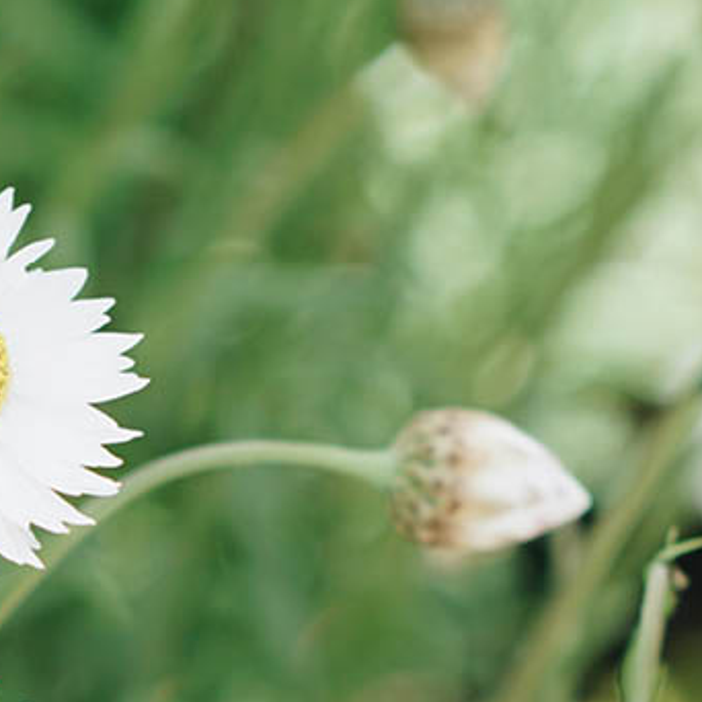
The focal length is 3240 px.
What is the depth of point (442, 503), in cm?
22.5
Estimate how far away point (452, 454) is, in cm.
22.6
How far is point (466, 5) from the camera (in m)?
0.317
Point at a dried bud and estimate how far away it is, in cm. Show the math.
Location: (477, 483)
Opposite edges: (397, 466), (588, 503)
Span in the image = √((588 − 397)² + (503 − 466)²) = 195 px
Physical span ≈ 1.3 cm
Distance = focal length × physical span / span in the image = 3240 × 1.3 / 195 = 21.6 cm
